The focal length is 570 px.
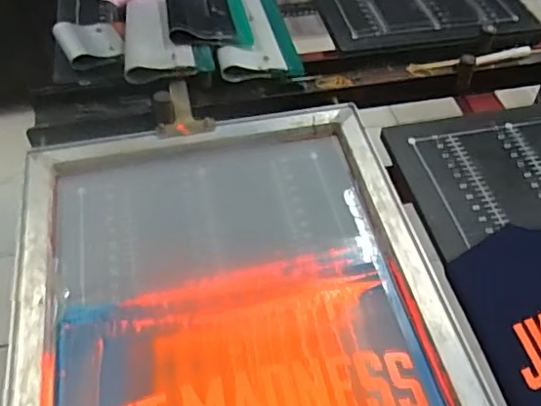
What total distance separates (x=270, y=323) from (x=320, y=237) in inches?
5.15

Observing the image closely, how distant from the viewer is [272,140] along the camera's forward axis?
0.83 m

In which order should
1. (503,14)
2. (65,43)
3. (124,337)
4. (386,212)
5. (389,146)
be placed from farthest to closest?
1. (503,14)
2. (65,43)
3. (389,146)
4. (386,212)
5. (124,337)

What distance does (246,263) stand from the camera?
27.35 inches

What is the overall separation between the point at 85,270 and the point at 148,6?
1.624 ft

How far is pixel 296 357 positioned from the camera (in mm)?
615

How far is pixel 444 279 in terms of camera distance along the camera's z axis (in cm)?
67.8

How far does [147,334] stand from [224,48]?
17.36 inches

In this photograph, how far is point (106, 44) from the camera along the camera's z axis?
3.043 ft

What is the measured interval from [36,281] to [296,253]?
11.63 inches

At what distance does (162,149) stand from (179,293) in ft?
0.74

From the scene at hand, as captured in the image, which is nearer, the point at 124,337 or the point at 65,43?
the point at 124,337

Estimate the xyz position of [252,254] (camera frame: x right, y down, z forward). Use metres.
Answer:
(-0.021, 0.063, 0.704)

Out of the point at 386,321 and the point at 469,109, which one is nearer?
the point at 386,321

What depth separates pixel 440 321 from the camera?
61.0 centimetres

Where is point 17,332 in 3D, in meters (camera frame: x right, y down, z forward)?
(-0.264, 0.135, 0.616)

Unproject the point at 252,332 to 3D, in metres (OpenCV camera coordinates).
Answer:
(-0.019, 0.142, 0.635)

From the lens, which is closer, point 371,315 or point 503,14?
point 371,315

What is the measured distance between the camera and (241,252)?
2.324 ft

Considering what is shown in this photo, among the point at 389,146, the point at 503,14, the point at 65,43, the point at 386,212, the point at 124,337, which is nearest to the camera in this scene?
the point at 124,337

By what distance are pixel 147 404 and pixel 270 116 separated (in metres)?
0.42

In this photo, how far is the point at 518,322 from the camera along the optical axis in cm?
64.1

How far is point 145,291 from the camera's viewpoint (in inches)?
26.68
